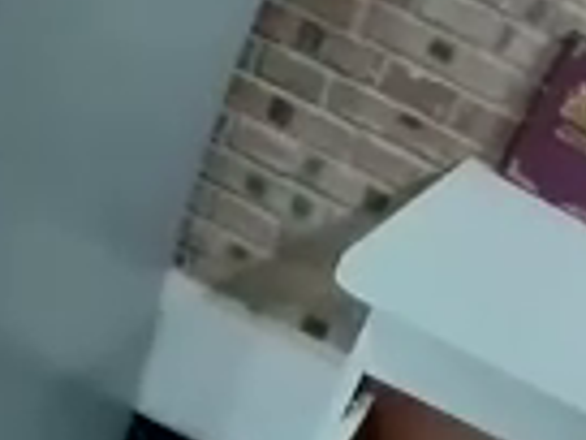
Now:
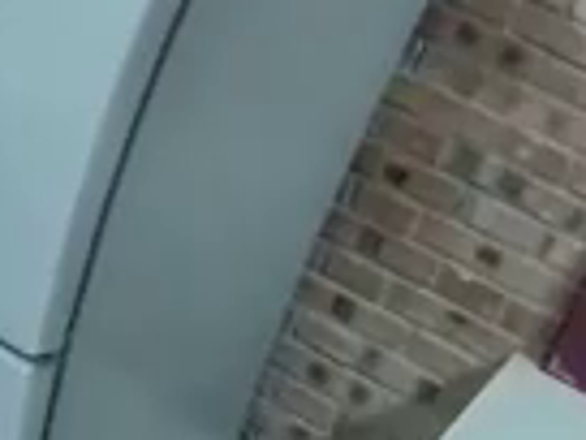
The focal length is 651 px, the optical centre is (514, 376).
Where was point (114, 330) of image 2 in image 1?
[15, 121]
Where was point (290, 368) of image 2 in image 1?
[225, 181]
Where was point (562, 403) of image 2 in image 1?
[520, 209]
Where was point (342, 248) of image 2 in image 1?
[278, 44]
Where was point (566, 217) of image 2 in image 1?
[527, 8]
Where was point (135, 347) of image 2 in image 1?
[43, 143]
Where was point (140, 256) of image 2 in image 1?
[40, 33]
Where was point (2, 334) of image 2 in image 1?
out of view
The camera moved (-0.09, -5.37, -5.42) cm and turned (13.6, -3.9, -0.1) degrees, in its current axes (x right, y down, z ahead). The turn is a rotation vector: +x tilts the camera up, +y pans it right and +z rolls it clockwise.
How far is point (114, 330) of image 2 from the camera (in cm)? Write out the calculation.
Match in image 1: (15, 121)
Lens distortion: too large to triangulate
Estimated depth ≈ 55.7 cm
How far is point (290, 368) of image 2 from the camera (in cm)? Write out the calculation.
Match in image 1: (225, 181)
Lens distortion: too large to triangulate
Estimated depth ≈ 106.6 cm
